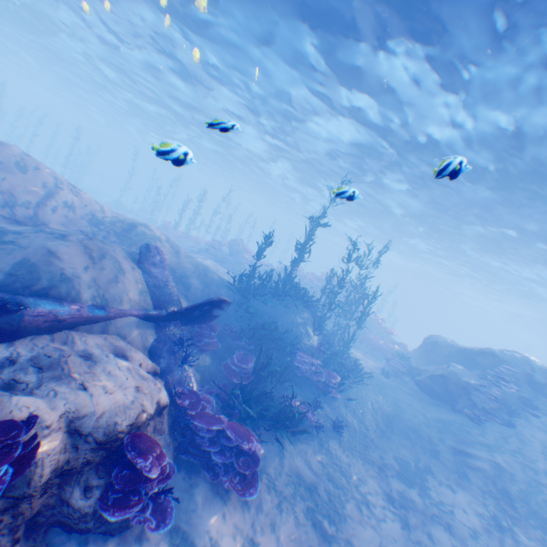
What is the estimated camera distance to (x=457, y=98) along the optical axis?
1104cm

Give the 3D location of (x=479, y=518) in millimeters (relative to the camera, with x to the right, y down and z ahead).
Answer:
(5986, 7131, 7965)

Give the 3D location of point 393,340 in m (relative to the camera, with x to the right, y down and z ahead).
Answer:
(9.84, 5.50, 22.42)

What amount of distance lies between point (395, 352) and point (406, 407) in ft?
22.5

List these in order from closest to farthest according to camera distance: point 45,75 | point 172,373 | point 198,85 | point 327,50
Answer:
1. point 172,373
2. point 327,50
3. point 198,85
4. point 45,75

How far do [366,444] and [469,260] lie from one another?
29372mm

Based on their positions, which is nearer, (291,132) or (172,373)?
(172,373)

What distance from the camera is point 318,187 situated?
3091 cm

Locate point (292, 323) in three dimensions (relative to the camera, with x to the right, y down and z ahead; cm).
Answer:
(89, 232, 1271)

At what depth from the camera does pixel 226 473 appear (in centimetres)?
608

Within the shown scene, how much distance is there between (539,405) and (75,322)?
690 inches

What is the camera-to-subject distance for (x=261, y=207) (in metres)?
67.2

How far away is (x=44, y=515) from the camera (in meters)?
3.55

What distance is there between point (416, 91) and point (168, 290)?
42.2ft

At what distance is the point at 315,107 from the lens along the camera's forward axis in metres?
16.2

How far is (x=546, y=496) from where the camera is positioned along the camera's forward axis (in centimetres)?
863

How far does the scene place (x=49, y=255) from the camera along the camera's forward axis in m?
6.05

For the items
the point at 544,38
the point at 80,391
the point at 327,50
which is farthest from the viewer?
the point at 327,50

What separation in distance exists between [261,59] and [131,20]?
355 inches

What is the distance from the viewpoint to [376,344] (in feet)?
68.9

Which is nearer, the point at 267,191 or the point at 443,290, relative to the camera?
the point at 267,191

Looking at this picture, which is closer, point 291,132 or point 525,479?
point 525,479

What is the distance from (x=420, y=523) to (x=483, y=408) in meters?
6.49
